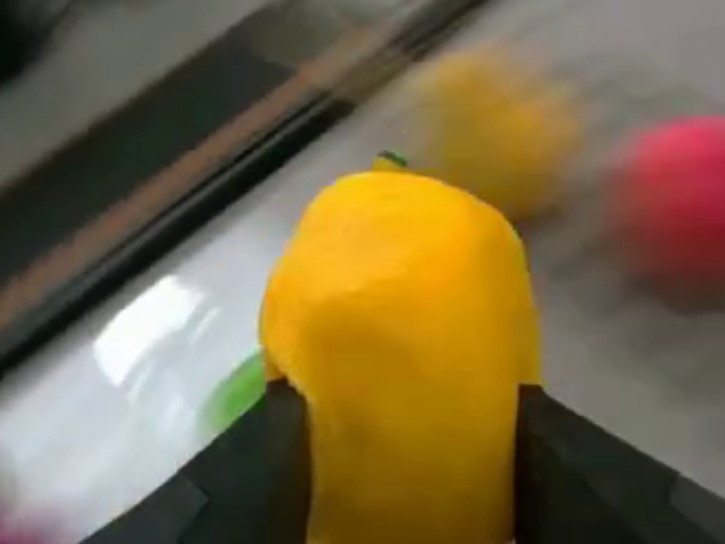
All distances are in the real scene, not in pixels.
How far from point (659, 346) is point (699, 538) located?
286 mm

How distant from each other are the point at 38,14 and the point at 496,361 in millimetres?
2768

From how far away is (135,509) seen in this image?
2.61 inches

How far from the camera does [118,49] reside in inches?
91.85

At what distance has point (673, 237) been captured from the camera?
0.298 meters

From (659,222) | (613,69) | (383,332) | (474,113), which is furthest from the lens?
(613,69)

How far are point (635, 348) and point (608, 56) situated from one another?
0.770ft

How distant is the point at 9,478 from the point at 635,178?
32.3 centimetres

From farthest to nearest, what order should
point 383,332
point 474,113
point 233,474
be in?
point 474,113
point 383,332
point 233,474

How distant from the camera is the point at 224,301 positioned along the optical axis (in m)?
0.395

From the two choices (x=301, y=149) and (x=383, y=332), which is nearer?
(x=383, y=332)

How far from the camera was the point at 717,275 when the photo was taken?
0.308 m

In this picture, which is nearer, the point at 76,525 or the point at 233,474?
the point at 233,474

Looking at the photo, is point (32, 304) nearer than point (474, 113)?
No

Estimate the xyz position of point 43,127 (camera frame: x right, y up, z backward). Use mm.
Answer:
(-950, 430, -2104)

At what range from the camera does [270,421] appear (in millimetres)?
89

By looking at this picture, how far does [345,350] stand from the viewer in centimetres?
9.4

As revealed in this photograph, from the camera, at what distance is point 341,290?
9.6 centimetres

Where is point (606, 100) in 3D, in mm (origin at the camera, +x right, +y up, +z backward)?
(151, 106, -450)

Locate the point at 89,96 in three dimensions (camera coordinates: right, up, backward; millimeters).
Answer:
(-836, 537, -2173)

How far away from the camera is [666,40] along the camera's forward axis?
1.567ft

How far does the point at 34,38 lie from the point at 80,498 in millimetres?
2488
